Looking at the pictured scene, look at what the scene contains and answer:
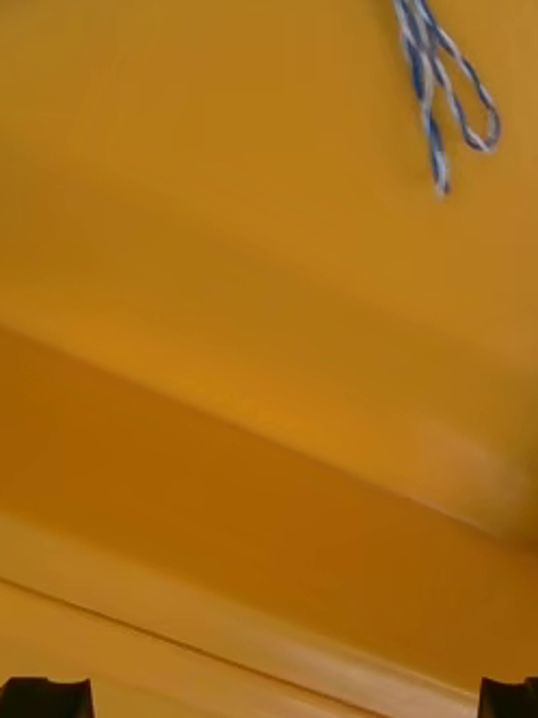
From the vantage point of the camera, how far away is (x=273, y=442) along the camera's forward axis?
0.24m

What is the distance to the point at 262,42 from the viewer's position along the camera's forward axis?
197 mm

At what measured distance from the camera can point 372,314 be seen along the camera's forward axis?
228 millimetres

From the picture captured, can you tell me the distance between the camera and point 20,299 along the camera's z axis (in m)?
0.22

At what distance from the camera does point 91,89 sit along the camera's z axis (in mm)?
201

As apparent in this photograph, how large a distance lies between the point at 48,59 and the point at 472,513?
0.562 ft

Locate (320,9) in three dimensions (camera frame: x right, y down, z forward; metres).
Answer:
(0.012, -0.082, 0.194)

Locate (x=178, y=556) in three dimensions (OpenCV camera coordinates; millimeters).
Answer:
(-20, 43, 189)

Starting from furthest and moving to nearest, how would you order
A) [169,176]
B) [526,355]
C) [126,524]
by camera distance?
1. [526,355]
2. [169,176]
3. [126,524]

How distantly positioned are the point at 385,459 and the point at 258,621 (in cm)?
7.4

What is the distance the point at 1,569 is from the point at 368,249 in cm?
11.5

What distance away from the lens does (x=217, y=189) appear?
212mm

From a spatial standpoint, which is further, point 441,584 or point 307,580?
point 441,584

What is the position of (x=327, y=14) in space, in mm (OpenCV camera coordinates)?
(14, -81, 194)

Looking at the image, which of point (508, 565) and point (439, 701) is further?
point (508, 565)

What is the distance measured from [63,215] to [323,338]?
7.5 cm

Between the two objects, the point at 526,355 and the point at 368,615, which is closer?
the point at 368,615

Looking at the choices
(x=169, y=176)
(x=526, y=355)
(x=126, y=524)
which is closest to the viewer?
(x=126, y=524)

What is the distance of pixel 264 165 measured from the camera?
0.21 meters

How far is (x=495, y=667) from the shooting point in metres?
0.21

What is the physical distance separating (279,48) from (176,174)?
4.0 cm

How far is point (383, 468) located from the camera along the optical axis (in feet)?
0.81

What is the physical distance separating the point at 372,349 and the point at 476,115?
0.220ft
